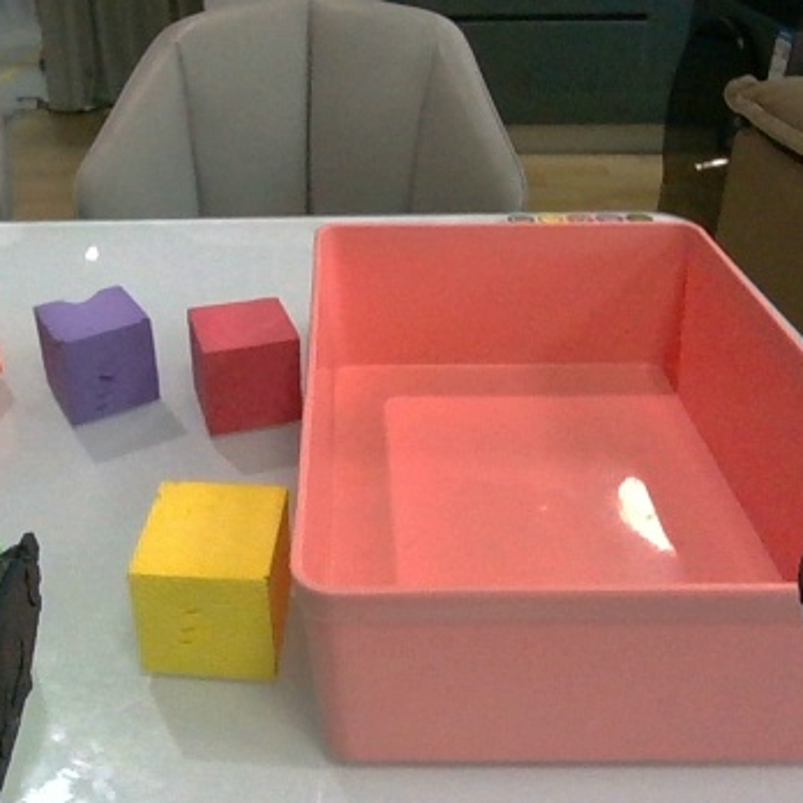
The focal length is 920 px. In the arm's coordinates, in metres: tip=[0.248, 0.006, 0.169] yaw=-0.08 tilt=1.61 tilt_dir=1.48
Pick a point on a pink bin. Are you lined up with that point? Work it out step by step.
Pink bin: pixel (538, 674)
Spot straight below the gripper: below the picture
Offset right in the picture ≈ 0.069 m
Offset up in the picture ≈ 0.161 m
Picture right, in the arm's axes = (cos(yaw), sin(yaw)) = (cos(-0.08), sin(-0.08)) = (0.997, -0.080)
Picture up, in the arm's axes = (-sin(yaw), cos(yaw)) = (0.080, 0.997)
Move = offset right × picture right + offset up × picture up = 0.069 × (0.997, -0.080) + 0.161 × (0.080, 0.997) = (0.082, 0.155) m
Goal = tip + move = (0.248, 0.006) + (0.082, 0.155) = (0.330, 0.161) m
Distance to move = √(0.082² + 0.155²) = 0.175 m
Lined up (within 0.02 m)? 0.175 ≥ 0.02, so no
